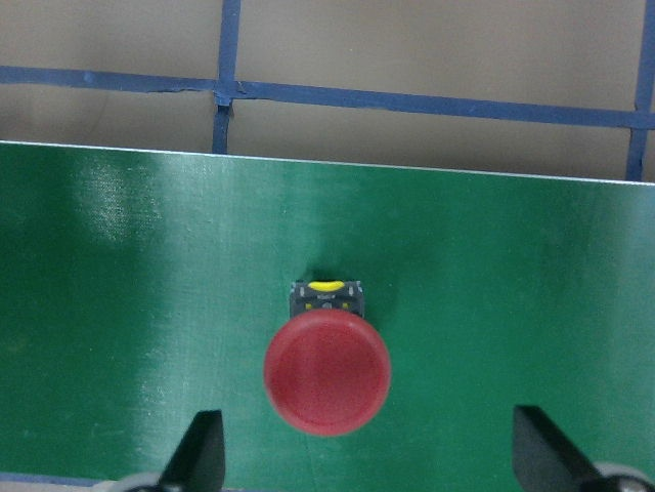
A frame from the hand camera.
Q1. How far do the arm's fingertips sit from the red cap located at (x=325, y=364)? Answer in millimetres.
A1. 28 millimetres

